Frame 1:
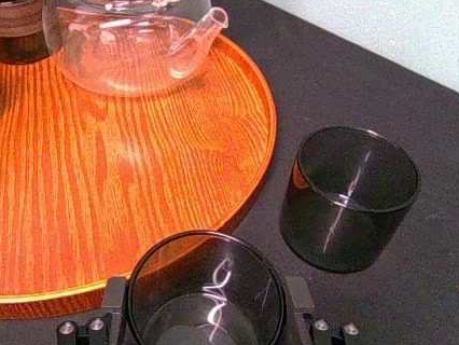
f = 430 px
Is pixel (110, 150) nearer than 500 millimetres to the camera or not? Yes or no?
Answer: yes
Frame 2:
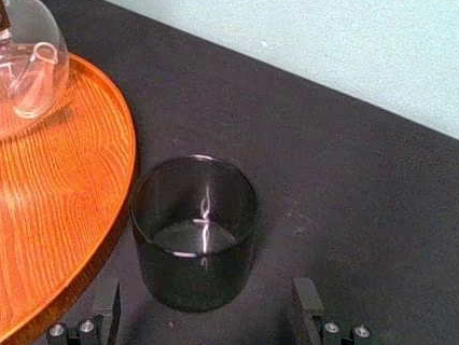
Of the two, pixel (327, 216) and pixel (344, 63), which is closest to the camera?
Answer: pixel (327, 216)
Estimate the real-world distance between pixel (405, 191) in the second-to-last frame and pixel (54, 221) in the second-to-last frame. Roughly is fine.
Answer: 211 millimetres
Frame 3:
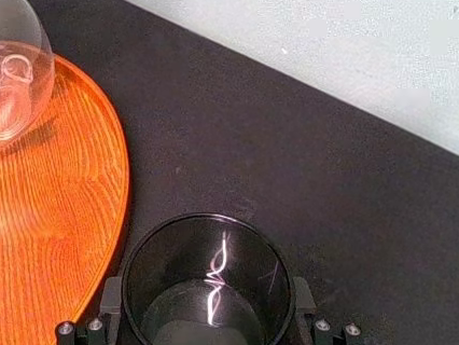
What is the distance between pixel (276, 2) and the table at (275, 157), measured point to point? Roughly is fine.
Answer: 124 millimetres
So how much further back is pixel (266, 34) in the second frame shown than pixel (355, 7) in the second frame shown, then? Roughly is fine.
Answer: 62 millimetres
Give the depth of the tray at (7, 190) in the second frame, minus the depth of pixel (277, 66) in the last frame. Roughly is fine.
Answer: -78 millimetres
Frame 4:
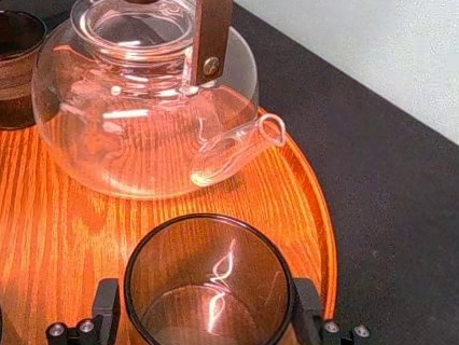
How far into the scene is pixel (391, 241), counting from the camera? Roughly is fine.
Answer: 276 millimetres
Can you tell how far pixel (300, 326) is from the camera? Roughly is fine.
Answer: 165 millimetres
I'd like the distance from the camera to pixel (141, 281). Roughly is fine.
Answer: 184 millimetres
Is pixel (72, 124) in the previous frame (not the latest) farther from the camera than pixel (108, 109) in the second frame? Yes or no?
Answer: no
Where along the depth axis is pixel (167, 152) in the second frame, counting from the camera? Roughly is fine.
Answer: 324 millimetres
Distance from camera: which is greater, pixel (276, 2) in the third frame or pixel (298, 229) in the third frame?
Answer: pixel (276, 2) in the third frame
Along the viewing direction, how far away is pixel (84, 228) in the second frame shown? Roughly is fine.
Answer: 268 millimetres
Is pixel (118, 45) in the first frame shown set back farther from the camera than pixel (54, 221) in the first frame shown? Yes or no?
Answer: yes
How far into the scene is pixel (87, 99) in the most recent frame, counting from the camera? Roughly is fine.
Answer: 229 millimetres
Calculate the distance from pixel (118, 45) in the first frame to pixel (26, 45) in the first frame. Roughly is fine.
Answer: 111 millimetres
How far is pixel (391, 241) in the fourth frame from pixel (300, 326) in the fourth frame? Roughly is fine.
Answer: 135 millimetres
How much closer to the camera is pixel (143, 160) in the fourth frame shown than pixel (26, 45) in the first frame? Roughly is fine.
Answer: 124 millimetres
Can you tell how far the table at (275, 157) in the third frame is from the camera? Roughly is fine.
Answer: 298 millimetres
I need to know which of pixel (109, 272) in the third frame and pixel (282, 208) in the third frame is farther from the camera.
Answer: pixel (282, 208) in the third frame
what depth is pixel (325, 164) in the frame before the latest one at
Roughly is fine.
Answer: 298 millimetres
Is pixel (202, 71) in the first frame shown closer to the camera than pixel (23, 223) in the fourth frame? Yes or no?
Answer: no
